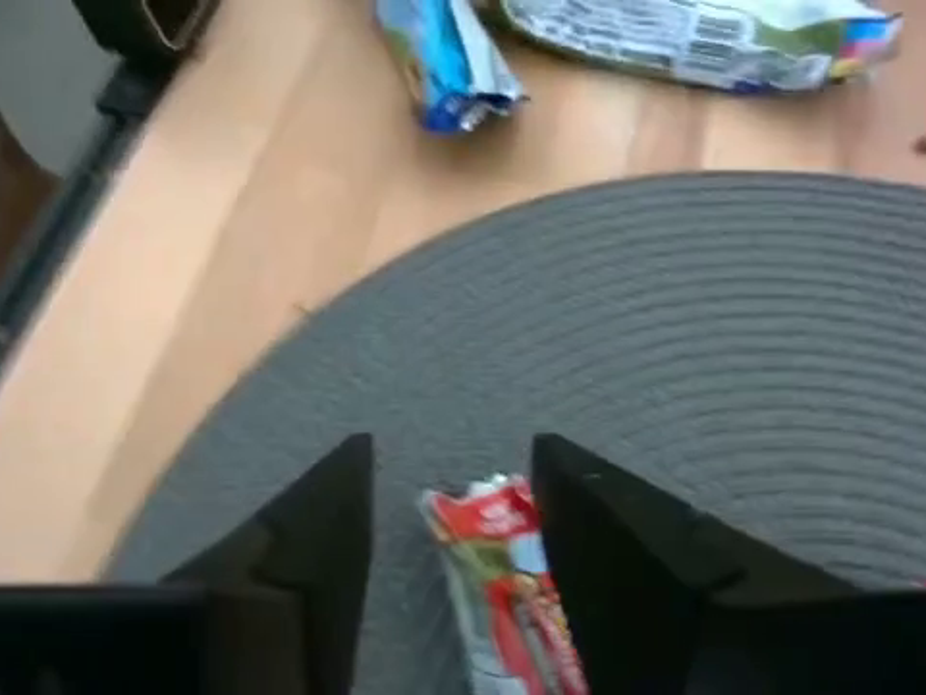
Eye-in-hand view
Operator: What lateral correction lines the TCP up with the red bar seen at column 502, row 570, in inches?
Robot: right 0.5 in
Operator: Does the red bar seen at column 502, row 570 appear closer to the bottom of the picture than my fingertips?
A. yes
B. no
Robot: A.
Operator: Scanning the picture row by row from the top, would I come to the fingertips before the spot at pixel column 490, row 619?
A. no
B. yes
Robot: B.
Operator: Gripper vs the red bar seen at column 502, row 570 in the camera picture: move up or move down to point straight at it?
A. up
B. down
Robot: B.
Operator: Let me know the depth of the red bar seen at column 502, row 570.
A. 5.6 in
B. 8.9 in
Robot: A.
